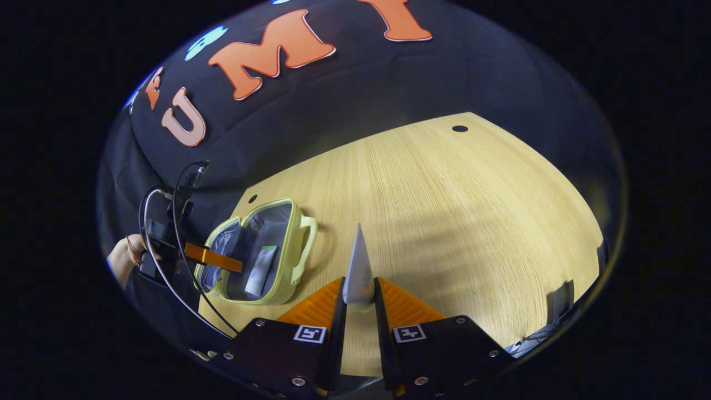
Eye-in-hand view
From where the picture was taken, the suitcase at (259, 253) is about 41.0 centimetres away.
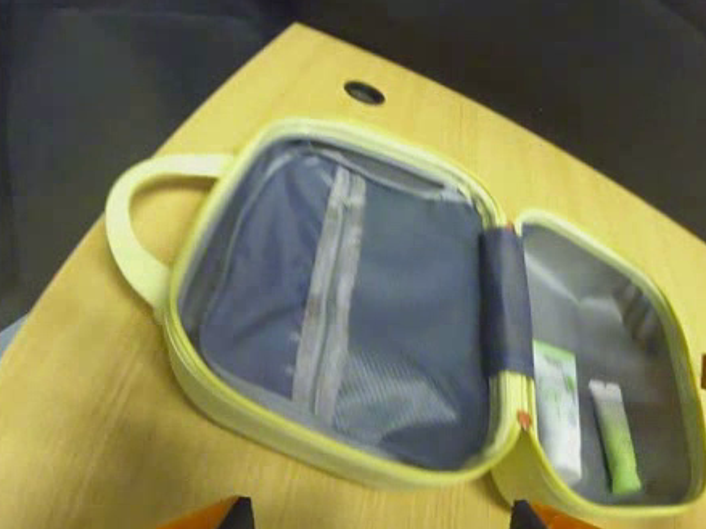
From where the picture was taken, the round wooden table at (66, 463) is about 22.0 centimetres away.
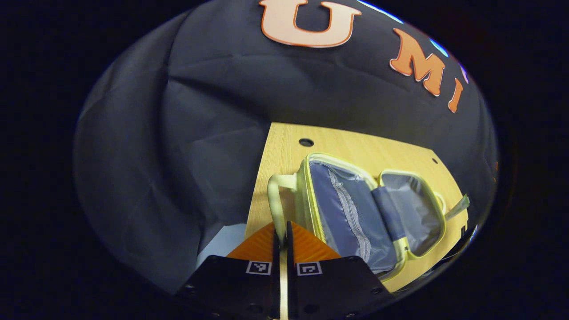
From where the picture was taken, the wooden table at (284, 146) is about 49.5 centimetres away.
